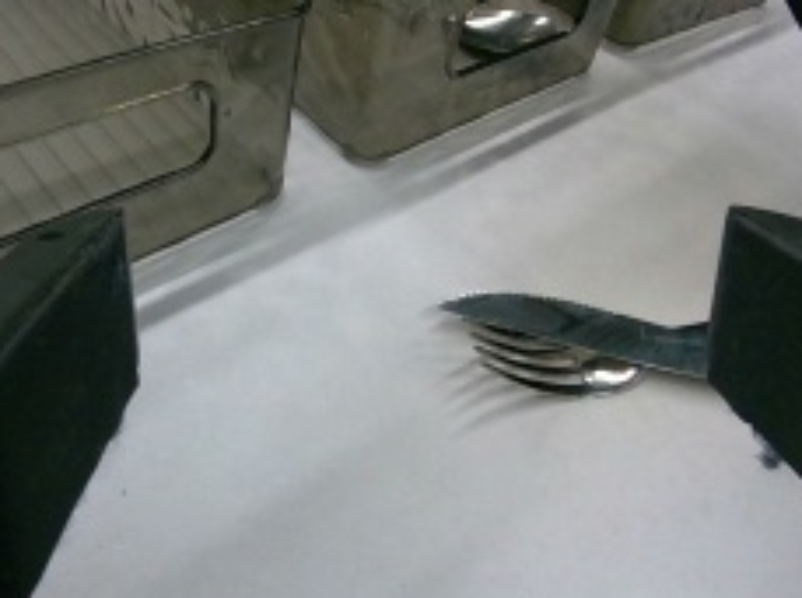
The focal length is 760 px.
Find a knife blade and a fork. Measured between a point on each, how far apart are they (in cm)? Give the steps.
Knife blade: pixel (667, 347), depth: about 23.4 cm
Fork: pixel (569, 372), depth: about 22.9 cm
Difference in the image plane: about 3.2 cm
Depth difference = 23.4 - 22.9 = 0.5 cm
Straight-line distance = sqrt(difference in the image plane^2 + depth difference^2) = sqrt(3.2^2 + 0.5^2) = 3.2 cm
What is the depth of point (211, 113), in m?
0.219
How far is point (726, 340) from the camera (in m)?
0.096
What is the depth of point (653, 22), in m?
0.379
